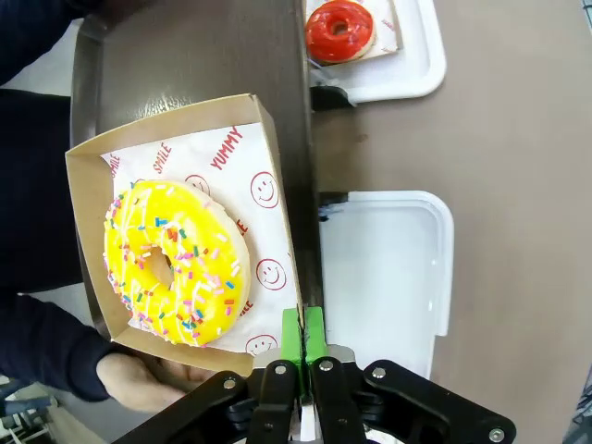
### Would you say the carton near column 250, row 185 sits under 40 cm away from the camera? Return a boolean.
True

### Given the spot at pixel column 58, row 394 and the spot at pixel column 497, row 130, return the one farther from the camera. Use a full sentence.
Looking at the spot at pixel column 58, row 394 and the spot at pixel column 497, row 130, the one further back is the spot at pixel column 58, row 394.

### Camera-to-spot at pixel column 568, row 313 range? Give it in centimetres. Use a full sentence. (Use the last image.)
The spot at pixel column 568, row 313 is at a depth of 32.7 cm.

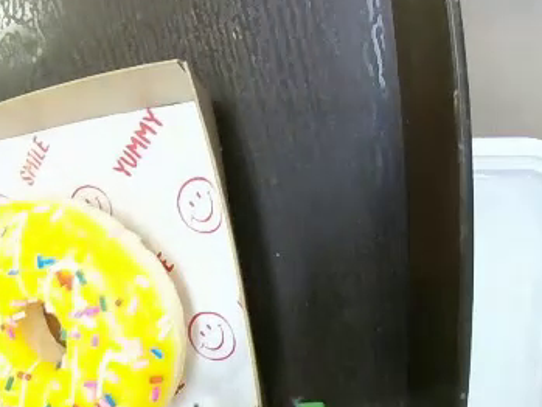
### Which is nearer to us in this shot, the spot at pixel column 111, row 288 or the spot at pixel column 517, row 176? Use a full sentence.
Of the spot at pixel column 111, row 288 and the spot at pixel column 517, row 176, the one in front from the camera's view is the spot at pixel column 111, row 288.

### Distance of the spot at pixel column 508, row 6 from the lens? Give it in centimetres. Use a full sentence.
Along the camera's viewing axis, the spot at pixel column 508, row 6 is 32.9 cm out.

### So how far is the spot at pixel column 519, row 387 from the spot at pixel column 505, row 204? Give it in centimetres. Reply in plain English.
Straight-line distance, the spot at pixel column 519, row 387 to the spot at pixel column 505, row 204: 13.0 cm.

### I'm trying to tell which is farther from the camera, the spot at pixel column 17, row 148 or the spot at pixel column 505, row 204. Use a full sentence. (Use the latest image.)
Comparing the spot at pixel column 17, row 148 with the spot at pixel column 505, row 204, the object at greater depth is the spot at pixel column 505, row 204.

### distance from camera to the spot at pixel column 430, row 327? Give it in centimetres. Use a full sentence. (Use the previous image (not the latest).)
From where the picture was taken, the spot at pixel column 430, row 327 is about 39.1 cm away.

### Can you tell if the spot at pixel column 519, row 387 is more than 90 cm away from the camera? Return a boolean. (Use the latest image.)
False

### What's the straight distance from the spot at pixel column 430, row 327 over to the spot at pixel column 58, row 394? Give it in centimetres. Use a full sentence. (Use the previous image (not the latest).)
The real-world distance between the spot at pixel column 430, row 327 and the spot at pixel column 58, row 394 is approximately 454.9 cm.

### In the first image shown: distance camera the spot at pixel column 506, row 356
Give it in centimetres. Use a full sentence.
Seen from the camera, the spot at pixel column 506, row 356 lies at a depth of 36.8 cm.

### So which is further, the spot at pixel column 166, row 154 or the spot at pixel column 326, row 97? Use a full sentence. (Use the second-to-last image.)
Comparing the spot at pixel column 326, row 97 and the spot at pixel column 166, row 154, the more distant object is the spot at pixel column 326, row 97.

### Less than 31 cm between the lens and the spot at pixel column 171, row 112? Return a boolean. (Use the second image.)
True

